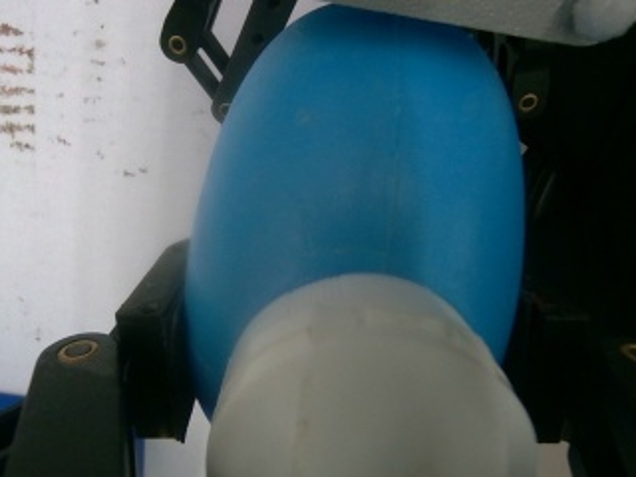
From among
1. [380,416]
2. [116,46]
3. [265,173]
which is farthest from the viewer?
[116,46]

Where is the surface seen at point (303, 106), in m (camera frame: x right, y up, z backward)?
(-0.003, 0.022, -0.073)

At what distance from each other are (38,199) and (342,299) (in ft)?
0.977

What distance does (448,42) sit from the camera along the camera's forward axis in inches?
3.12

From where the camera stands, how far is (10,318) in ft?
0.995

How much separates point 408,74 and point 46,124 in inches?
11.00

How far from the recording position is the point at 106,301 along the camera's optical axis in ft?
1.001

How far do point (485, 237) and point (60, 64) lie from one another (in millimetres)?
289

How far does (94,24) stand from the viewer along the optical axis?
256 mm

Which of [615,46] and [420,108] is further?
[615,46]

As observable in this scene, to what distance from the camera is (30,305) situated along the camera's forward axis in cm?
30.2

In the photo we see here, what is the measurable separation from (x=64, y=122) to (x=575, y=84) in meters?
0.407

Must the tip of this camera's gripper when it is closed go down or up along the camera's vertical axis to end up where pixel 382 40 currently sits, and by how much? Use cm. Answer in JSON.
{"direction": "up", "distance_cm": 4.1}

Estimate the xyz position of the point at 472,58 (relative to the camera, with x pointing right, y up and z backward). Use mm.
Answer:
(28, 33, -81)

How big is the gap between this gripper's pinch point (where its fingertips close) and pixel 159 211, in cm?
21.2

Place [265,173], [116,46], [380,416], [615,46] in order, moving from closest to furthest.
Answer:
[380,416] < [265,173] < [116,46] < [615,46]

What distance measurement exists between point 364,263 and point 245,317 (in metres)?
0.022

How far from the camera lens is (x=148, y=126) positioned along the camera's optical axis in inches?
10.82

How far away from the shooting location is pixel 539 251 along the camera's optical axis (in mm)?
457

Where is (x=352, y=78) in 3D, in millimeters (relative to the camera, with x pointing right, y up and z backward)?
(6, 27, -73)

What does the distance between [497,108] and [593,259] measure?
16.33 inches

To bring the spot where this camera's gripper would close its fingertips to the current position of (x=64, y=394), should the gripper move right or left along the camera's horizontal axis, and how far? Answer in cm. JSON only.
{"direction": "left", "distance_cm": 3.9}

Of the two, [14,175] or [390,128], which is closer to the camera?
[390,128]

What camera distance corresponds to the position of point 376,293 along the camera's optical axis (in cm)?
6.2

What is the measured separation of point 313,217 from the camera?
0.070m

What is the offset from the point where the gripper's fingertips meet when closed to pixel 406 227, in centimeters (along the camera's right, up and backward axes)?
(1.2, 0.8, 4.3)

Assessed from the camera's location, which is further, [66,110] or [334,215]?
[66,110]
